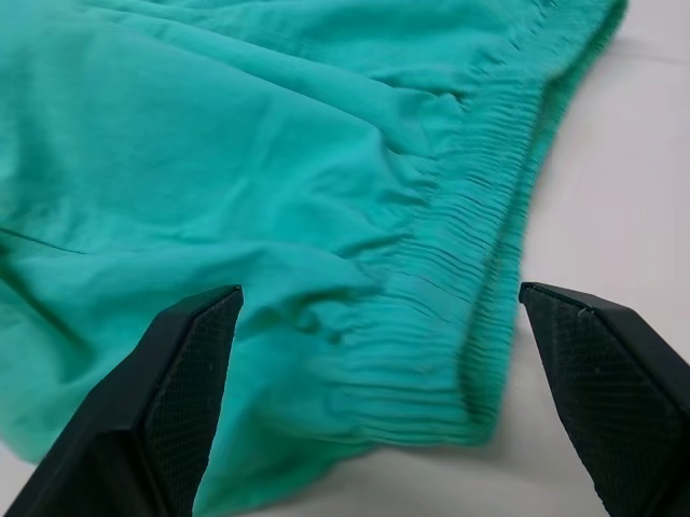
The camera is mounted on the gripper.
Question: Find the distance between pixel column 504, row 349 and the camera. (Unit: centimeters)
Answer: Maybe 11.1 cm.

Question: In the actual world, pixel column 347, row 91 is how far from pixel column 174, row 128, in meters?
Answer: That's roughly 0.070 m.

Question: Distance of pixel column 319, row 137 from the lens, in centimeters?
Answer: The depth is 15.9 cm.

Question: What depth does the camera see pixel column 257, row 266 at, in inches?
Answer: 4.8 in or so.

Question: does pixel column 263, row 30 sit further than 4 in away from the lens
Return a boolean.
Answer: true

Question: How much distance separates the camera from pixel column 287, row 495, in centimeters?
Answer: I'd say 10.4 cm.

